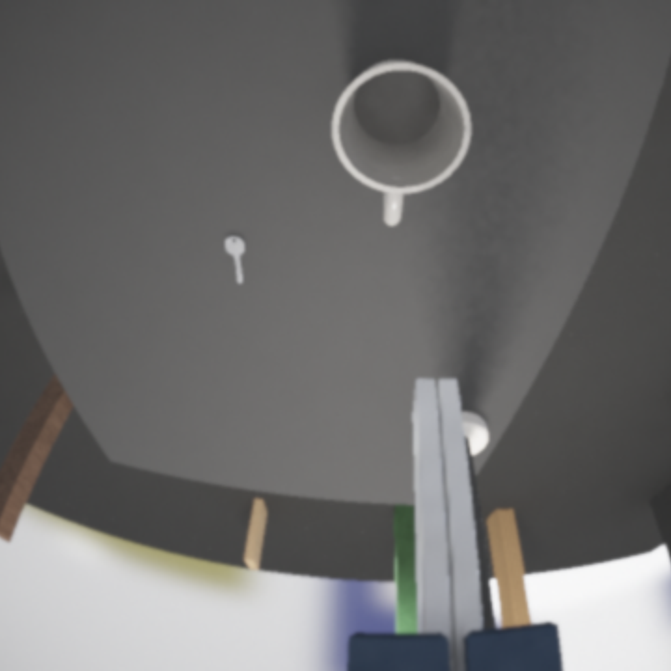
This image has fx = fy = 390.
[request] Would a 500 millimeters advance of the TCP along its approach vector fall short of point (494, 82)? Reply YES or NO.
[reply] NO
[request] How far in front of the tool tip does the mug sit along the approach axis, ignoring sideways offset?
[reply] 242 millimeters
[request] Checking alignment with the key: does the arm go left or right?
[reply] left
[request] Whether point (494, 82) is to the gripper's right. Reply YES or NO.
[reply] YES
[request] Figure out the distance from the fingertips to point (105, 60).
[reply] 361 millimeters
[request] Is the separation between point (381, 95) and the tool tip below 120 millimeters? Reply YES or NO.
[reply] NO
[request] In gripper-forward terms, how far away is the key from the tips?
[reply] 238 millimeters
